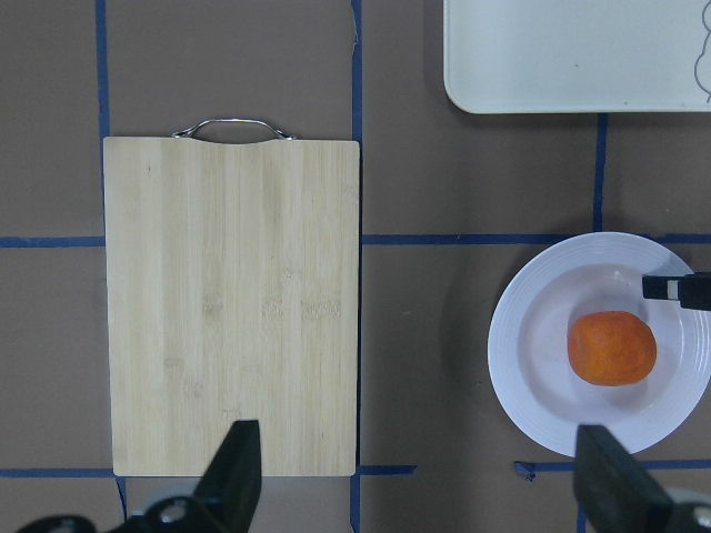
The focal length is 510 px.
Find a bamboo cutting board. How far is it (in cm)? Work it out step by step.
Pixel: (233, 238)
Opposite edges: (108, 307), (357, 307)
Span in pixels = 357 − 108 = 249 px
Actual span ≈ 24.7 cm
Distance = focal length × actual span / span in pixels = 510 × 24.7 / 249 = 50.6 cm
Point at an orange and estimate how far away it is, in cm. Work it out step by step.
Pixel: (611, 343)
Opposite edges: (612, 311), (612, 384)
Span in pixels = 384 − 311 = 73 px
Actual span ≈ 6.8 cm
Distance = focal length × actual span / span in pixels = 510 × 6.8 / 73 = 47.5 cm
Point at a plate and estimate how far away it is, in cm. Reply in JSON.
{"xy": [589, 272], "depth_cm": 50.8}
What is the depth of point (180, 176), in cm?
49.8
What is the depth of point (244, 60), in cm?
49.5
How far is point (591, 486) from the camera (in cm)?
13.5
